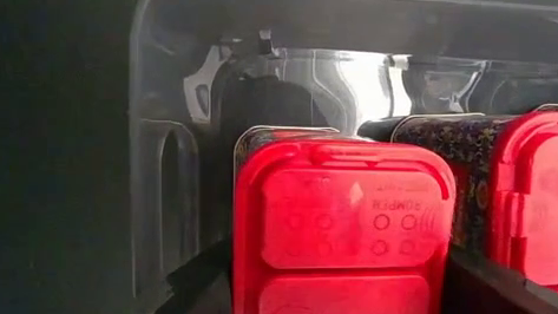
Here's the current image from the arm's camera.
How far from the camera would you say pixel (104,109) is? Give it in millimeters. About 160 mm.
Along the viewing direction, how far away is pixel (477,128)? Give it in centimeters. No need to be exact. About 9 cm.
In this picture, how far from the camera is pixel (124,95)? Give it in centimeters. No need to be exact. About 16 cm.
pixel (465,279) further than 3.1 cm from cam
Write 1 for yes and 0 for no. 1
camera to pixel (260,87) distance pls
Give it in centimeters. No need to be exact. About 16 cm.
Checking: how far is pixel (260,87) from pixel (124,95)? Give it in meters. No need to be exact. About 0.06 m.
